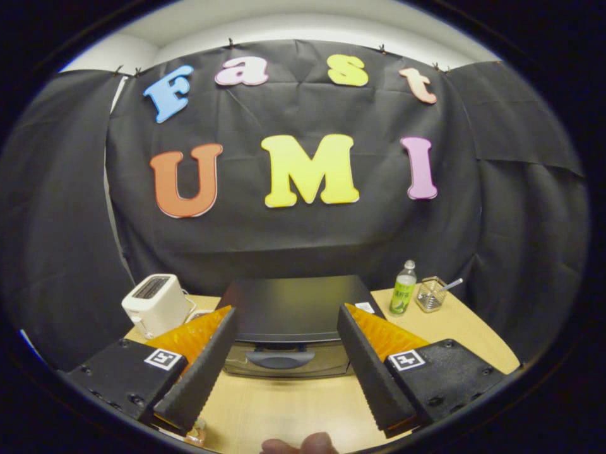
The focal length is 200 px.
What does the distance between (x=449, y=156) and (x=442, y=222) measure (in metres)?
0.382

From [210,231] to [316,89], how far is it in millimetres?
793

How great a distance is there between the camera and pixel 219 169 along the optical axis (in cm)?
66.8

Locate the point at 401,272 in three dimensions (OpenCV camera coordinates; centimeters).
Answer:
(28.9, 15.0, 52.7)

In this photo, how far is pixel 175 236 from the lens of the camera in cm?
67.8

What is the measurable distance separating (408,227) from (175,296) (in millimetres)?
907

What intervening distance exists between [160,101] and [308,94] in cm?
67.8

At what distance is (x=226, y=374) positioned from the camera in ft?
0.993

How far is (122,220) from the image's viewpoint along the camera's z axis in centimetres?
61.7

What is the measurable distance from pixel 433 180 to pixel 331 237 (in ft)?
1.868

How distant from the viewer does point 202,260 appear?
0.706 metres

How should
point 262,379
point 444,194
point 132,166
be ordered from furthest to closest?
point 444,194, point 132,166, point 262,379

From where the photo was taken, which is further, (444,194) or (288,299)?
(444,194)

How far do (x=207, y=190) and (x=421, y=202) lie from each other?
0.868 metres

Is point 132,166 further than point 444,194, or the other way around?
point 444,194

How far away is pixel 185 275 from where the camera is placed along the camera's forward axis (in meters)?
0.707

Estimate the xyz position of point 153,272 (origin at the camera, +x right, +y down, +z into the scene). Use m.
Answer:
(-0.649, 0.225, 0.690)

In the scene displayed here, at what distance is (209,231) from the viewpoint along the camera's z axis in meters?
0.694

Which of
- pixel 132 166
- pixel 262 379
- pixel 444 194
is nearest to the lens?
pixel 262 379

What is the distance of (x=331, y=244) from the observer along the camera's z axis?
0.752m

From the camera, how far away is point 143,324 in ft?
1.081

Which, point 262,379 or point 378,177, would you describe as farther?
point 378,177

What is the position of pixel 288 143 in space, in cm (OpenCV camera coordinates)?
(-4.8, -35.2, 68.7)
